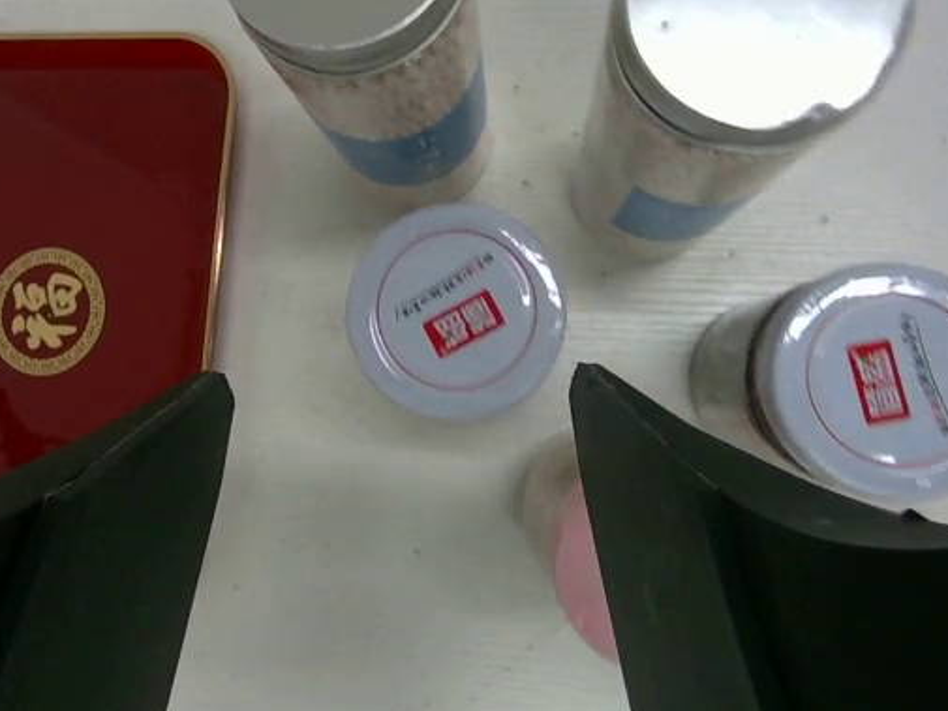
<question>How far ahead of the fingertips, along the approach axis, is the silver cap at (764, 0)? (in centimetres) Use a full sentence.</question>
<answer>For the fingertips to be even with the silver cap at (764, 0), the arm must advance 5.9 centimetres.</answer>
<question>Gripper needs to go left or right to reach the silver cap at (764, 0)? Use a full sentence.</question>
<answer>With respect to the fingers, the silver cap at (764, 0) is located on the right.</answer>
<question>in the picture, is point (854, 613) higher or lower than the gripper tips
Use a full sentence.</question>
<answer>In the picture, point (854, 613) appears lower than the gripper tips.</answer>
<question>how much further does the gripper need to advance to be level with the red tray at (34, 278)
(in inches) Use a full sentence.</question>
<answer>The remaining forward travel before the fingers are even with the red tray at (34, 278) is 5.2 inches.</answer>
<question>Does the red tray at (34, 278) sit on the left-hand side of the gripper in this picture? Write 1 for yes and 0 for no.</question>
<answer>1</answer>
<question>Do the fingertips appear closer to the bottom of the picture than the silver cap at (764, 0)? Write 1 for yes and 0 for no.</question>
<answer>1.</answer>
